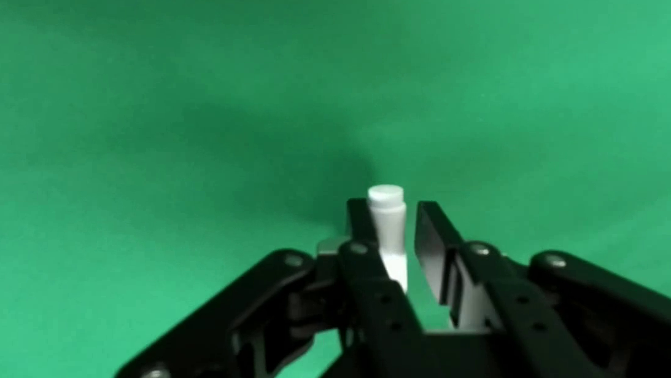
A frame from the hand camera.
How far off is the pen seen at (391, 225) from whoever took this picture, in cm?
16.6 centimetres
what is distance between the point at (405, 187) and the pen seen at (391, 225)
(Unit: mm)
48 millimetres
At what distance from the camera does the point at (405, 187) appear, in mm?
210 millimetres
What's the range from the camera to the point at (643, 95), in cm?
25.7 centimetres
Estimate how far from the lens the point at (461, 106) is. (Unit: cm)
21.7 centimetres
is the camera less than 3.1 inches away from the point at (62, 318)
no
